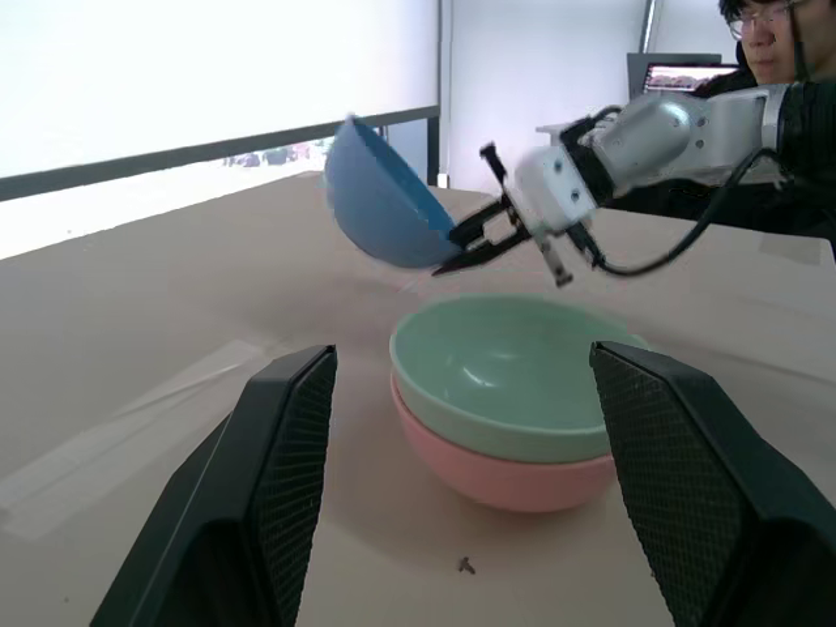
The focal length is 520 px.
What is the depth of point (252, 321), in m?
0.448
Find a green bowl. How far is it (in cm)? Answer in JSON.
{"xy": [491, 366], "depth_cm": 33.4}
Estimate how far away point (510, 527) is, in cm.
24.7
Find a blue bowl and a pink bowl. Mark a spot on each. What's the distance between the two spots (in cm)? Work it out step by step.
Blue bowl: pixel (387, 212), depth ≈ 35.2 cm
Pink bowl: pixel (503, 483), depth ≈ 22.8 cm
Offset in the image plane ≈ 15.7 cm
Depth offset = 35.2 − 22.8 = 12.4 cm
Distance = √(offset in the image plane² + depth offset²) = √(15.7² + 12.4²) = 20.0 cm
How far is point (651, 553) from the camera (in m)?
0.079
